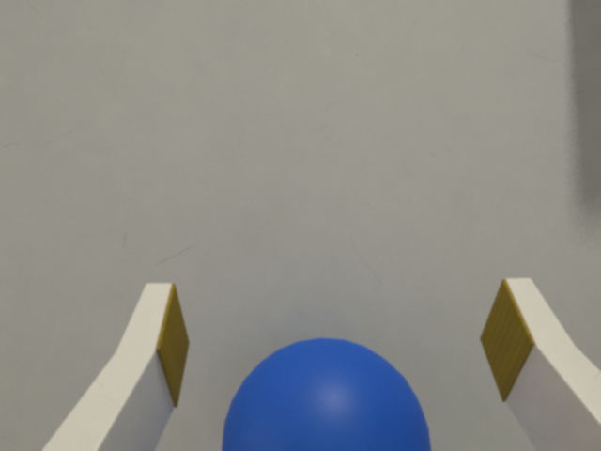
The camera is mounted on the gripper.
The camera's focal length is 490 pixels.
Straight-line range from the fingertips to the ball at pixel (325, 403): 1.3 inches.
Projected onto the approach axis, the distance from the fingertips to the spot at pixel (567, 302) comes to 2.4 inches.
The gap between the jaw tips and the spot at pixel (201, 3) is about 5.3 inches.
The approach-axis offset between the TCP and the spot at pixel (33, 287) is 1.8 inches.
